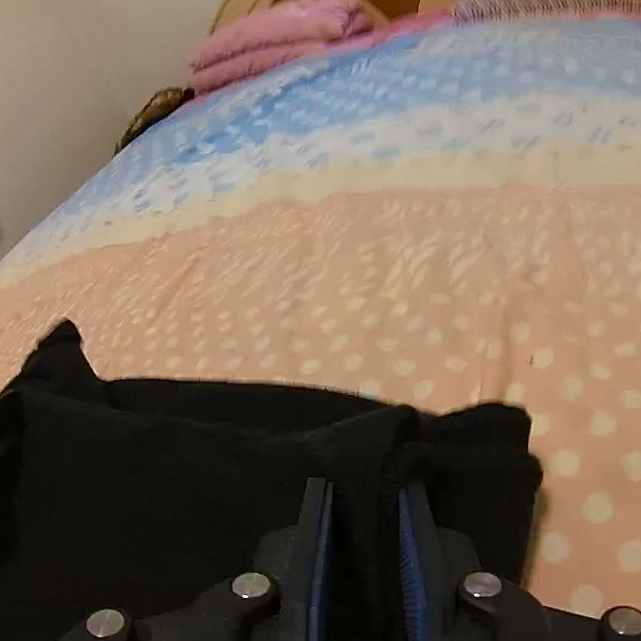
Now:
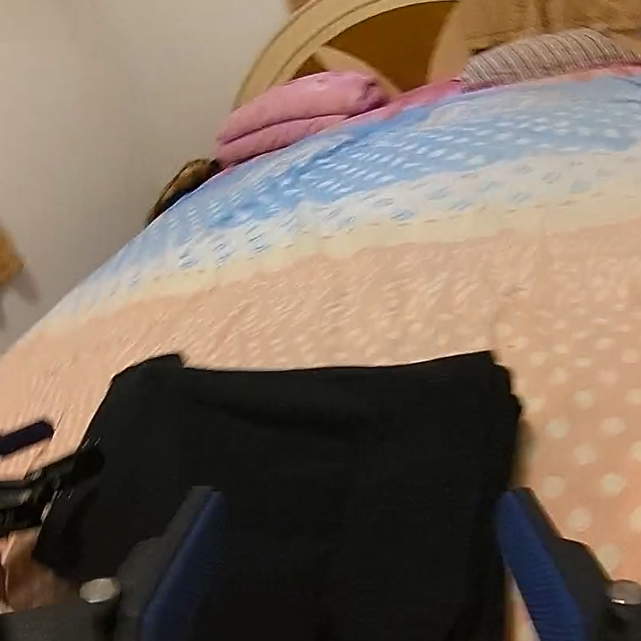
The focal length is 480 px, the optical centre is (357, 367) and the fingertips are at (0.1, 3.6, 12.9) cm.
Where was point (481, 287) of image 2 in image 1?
[484, 259]
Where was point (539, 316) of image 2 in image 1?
[565, 312]
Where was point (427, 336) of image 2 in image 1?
[415, 328]
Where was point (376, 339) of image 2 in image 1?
[347, 325]
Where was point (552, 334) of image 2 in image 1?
[586, 344]
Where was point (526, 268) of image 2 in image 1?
[542, 236]
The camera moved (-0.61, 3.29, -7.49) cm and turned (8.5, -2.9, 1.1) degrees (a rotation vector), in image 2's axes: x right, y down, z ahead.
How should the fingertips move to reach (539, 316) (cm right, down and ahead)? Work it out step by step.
In image 1: (565, 312)
Lens distortion: large, but it has little effect on this depth
Corrected for the turn = (565, 312) rotated by (-8.5, 2.9, -1.1) degrees = (593, 379)
Disparity in y = 379 − 316 = 63 px
Pixels from centre = 379 − 367 = 12 px
Depth = (focal length × move down − pixels from centre × move ahead) / disparity = (480 × 3.29 − 12 × (-7.49)) / 63 = (1579.2 − (-89.88)) / 63 = 1669.08 / 63 = 26.5 cm
Right of the camera ≈ 10.7 cm
Down from the camera ≈ -3.0 cm
Offset = (right, down, depth) − fingertips = (10.7, -3.0, 26.5) − (0.1, 3.6, 12.9) = (10.6, -6.6, 13.6) cm
Between the fingers? no
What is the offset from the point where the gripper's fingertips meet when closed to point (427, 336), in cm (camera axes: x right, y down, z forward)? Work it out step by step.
In image 1: (415, 328)
Lens distortion: small
Corrected for the turn = (415, 328) rotated by (-8.5, 2.9, -1.1) degrees = (440, 398)
Disparity in y = 398 − 336 = 62 px
Pixels from centre = 398 − 367 = 31 px
Depth = (focal length × move down − pixels from centre × move ahead) / disparity = (480 × 3.29 − 31 × (-7.49)) / 62 = (1579.2 − (-232.19)) / 62 = 1811.39 / 62 = 29.2 cm
Right of the camera = (x − centre x) × depth / focal length = (427 − 357) × 29.2 / 480 = 4.3 cm
Down from the camera = (y − centre y) × depth / focal length = (336 − 367) × 29.2 / 480 = -1.9 cm
Offset = (right, down, depth) − fingertips = (4.3, -1.9, 29.2) − (0.1, 3.6, 12.9) = (4.2, -5.5, 16.3) cm
Between the fingers? no
